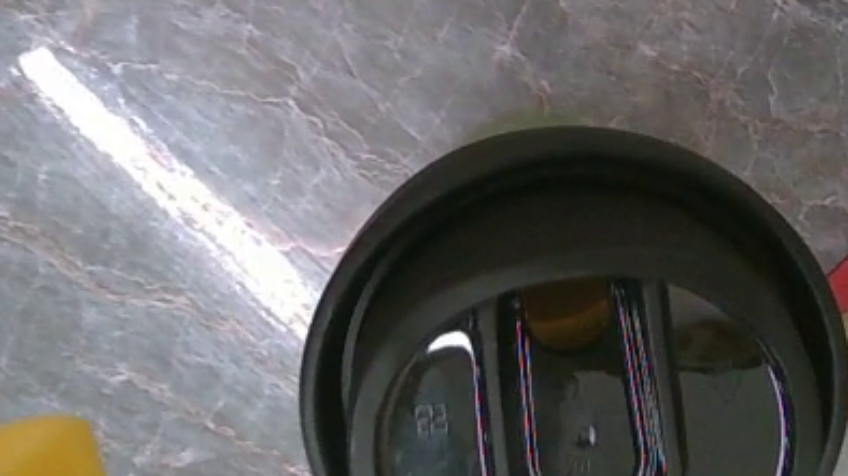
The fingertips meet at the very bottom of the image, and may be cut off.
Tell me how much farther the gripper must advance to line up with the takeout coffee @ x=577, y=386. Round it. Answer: approximately 0.03 metres
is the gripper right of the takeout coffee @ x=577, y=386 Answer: no
